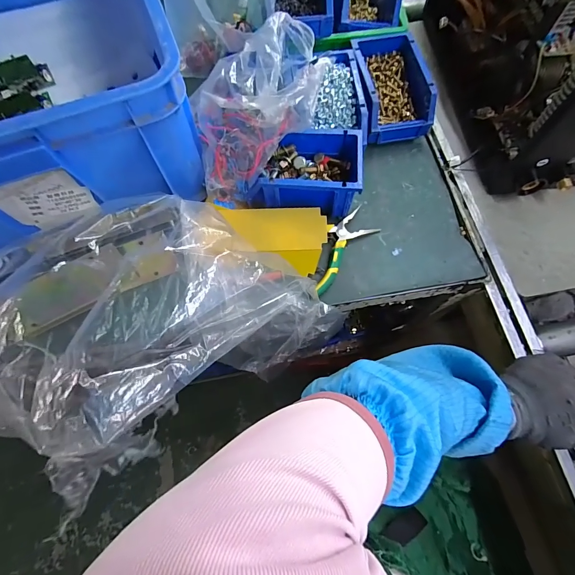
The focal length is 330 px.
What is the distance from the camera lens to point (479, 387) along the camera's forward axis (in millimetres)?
369

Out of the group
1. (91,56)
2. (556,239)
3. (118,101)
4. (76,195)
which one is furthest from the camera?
(91,56)

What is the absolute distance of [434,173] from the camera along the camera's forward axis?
51.2cm

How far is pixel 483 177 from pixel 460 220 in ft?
0.323

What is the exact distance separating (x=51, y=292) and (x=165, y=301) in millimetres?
146

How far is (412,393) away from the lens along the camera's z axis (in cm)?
28.1

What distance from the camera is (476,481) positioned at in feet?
1.723

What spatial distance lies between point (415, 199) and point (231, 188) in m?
0.276

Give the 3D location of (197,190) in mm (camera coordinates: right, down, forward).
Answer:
(-134, -144, 492)

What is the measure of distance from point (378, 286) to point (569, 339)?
0.273 metres

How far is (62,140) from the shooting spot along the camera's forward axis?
0.348 metres

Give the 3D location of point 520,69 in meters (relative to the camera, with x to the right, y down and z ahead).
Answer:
(0.354, -0.331, 0.501)

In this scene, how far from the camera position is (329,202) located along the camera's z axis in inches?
17.76

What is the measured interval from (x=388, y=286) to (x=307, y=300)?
12.0 cm

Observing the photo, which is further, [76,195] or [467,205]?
[467,205]

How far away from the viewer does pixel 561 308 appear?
0.660 m

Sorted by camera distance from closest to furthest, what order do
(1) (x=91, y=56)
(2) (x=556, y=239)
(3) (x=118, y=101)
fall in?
(3) (x=118, y=101)
(2) (x=556, y=239)
(1) (x=91, y=56)

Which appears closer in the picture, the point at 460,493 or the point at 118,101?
the point at 118,101

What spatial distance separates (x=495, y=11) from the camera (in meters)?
0.545

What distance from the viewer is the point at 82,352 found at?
0.413 metres

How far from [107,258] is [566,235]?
0.650 metres

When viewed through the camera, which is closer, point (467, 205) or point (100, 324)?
point (100, 324)

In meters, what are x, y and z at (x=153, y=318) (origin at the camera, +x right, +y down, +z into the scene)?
(-0.179, 0.041, 0.442)
